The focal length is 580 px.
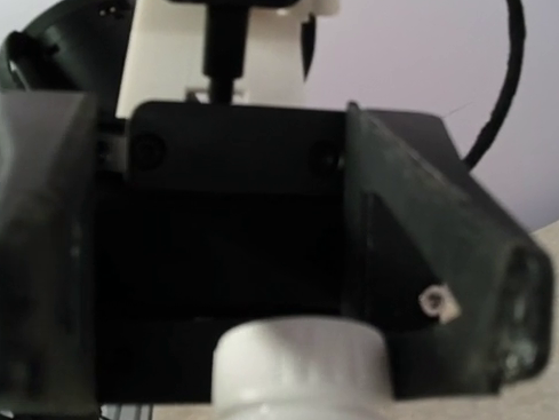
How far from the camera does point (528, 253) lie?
6.3 centimetres

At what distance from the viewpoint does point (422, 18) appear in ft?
2.242

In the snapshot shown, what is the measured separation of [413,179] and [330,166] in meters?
0.039

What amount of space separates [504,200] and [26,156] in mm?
765

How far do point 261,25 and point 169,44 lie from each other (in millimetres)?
24

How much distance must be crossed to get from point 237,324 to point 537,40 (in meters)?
0.727

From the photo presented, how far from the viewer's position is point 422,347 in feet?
0.295

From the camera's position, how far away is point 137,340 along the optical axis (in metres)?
0.122

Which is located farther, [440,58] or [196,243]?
[440,58]

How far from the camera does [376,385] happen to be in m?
0.087

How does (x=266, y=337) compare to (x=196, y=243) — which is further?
(x=196, y=243)

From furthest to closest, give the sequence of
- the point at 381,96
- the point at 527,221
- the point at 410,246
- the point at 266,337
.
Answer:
the point at 527,221
the point at 381,96
the point at 410,246
the point at 266,337

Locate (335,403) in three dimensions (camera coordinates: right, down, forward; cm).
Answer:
(0.8, 2.8, 8.1)

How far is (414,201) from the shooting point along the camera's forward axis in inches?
3.66

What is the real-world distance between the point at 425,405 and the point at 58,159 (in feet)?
1.595

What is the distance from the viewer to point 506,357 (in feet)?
0.212

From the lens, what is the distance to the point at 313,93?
0.686m

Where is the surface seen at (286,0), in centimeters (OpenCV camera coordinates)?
(0.1, -4.7, 12.6)

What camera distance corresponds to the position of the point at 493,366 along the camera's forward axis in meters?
0.068

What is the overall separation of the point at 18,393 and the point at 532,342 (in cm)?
5.4

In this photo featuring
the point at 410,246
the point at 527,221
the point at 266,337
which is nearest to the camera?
the point at 266,337

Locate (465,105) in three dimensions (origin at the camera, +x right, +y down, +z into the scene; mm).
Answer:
(238, -133, 718)

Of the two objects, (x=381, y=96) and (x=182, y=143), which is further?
(x=381, y=96)
